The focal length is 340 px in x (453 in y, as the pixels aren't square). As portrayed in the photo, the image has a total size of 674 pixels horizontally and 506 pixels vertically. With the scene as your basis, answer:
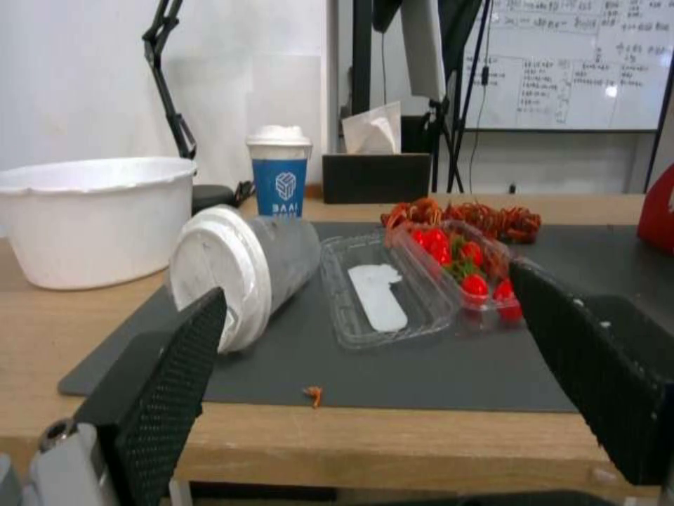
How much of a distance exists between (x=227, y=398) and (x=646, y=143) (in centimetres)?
346.2

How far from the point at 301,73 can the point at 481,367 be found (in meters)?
0.614

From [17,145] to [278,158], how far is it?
82.5 cm

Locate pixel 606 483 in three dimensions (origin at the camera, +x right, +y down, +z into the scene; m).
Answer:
(0.155, 0.098, 0.193)

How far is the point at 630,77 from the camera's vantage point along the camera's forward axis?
231.1 cm

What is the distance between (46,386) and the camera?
255 mm

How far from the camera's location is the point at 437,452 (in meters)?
0.200

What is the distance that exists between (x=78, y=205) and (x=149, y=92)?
538mm

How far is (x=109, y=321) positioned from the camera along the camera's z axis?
0.334 m

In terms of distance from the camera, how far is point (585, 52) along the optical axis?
2272 mm

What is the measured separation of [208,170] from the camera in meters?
0.833

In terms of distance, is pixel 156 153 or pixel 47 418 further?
pixel 156 153

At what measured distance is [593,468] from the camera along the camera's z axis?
193 mm

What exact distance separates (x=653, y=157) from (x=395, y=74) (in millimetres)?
2009

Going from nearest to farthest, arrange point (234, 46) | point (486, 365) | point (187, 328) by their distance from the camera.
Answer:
point (187, 328)
point (486, 365)
point (234, 46)

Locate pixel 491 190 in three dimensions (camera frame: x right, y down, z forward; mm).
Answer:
(1226, -387, 2703)

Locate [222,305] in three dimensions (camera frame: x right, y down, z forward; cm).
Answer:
(-3.9, 1.3, 11.5)

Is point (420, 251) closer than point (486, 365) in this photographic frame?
No

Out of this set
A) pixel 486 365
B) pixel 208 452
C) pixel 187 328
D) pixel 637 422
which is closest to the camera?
pixel 637 422

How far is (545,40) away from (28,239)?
9.122ft

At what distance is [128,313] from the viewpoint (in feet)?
1.138

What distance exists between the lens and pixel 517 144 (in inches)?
102.74

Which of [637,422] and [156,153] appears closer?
[637,422]
